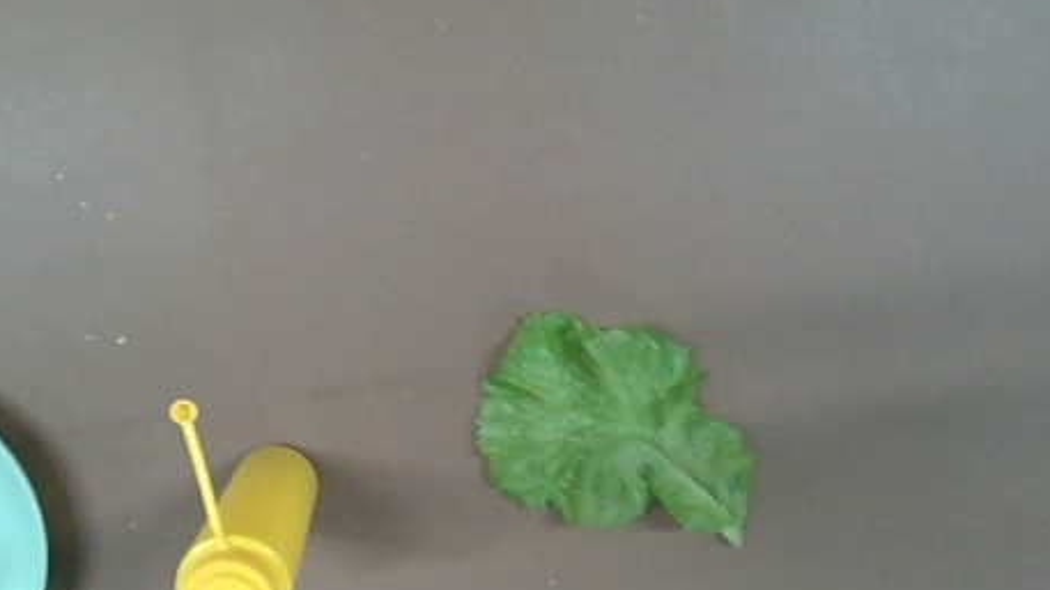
- The yellow squeeze bottle stays put; if you carried the lettuce there, would you move it right or left across the image?
- Left
- Given a 3 inches finger opening, is the lettuce too wide?
- Yes
- If the robot picked up the lettuce and carried it over to the yellow squeeze bottle, would it move up or down in the image?
- Down
